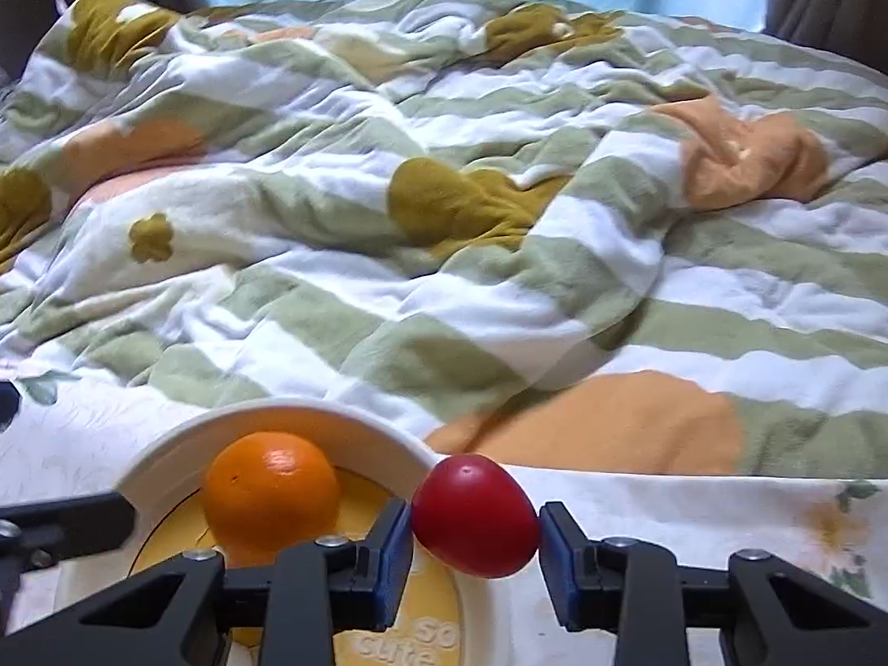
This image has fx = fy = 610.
[request] Looking at the small red tomato, how wide is it, in cm? Roughly is fine. Digits only.
[reply] 3
[request] I need to know which of the small red tomato and the striped blanket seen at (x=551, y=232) is farther from the camera.
[reply] striped blanket
[request] How much distance lies between the small red tomato seen at (x=473, y=515) and the striped blanket seen at (x=551, y=232), point to point, in cm? Roughly is fine. Digits only.
[reply] 43
